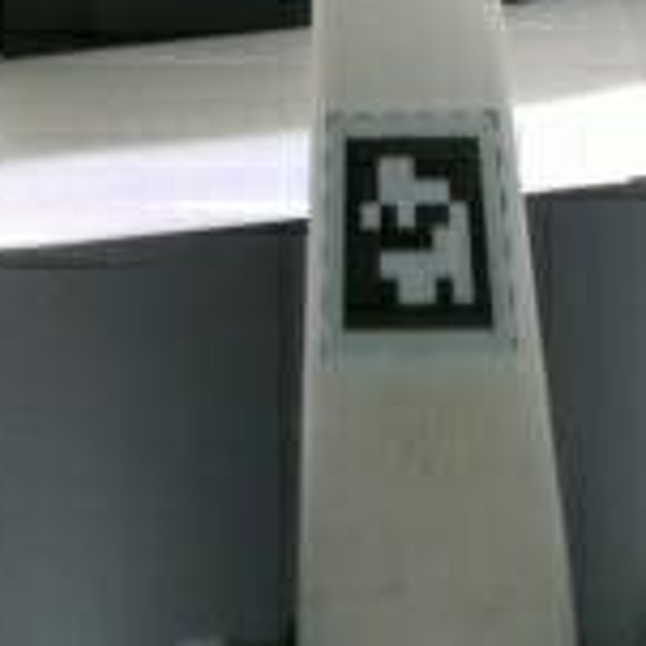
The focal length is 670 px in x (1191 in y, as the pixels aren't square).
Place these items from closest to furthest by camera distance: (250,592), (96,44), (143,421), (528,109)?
1. (528,109)
2. (96,44)
3. (143,421)
4. (250,592)

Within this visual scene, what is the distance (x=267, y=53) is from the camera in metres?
0.222

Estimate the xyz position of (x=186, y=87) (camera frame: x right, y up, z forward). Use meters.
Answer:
(-0.043, 0.042, 0.220)

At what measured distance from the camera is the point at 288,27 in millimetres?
226

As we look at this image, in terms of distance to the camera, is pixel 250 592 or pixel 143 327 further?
pixel 250 592

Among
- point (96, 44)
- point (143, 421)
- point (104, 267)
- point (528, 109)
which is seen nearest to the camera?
point (528, 109)

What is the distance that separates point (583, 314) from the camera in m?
0.277

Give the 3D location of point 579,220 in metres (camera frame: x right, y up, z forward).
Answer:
(0.100, 0.023, 0.256)

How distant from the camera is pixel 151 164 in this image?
21.2 cm

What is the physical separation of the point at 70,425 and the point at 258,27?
15.3 centimetres

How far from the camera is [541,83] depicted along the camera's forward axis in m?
0.200

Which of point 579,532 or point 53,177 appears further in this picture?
point 579,532

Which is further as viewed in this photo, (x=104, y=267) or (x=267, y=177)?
(x=104, y=267)

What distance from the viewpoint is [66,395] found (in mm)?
310

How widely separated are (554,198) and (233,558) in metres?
0.199

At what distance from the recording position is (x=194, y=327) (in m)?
0.289

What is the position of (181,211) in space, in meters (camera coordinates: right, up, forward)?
(-0.044, 0.020, 0.219)

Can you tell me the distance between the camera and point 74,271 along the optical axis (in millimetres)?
277

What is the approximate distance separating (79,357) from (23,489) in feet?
0.221

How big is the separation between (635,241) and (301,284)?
134 mm

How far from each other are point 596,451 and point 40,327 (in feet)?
0.824

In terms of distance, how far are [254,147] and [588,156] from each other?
103 millimetres

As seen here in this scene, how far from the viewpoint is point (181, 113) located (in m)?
0.215
